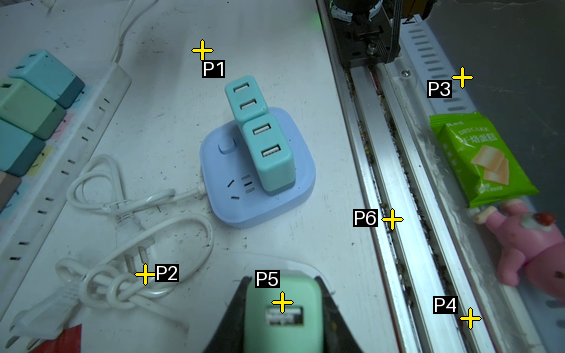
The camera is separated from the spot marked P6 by 17.9 centimetres.
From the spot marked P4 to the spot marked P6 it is 7.8 centimetres.
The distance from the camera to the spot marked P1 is 30.4 centimetres.
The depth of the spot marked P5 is 6.7 centimetres.
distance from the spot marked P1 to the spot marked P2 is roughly 28.8 centimetres
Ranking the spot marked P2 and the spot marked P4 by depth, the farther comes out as the spot marked P2.
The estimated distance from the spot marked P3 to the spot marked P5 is 29.2 centimetres.
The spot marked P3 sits 22.2 centimetres from the camera.
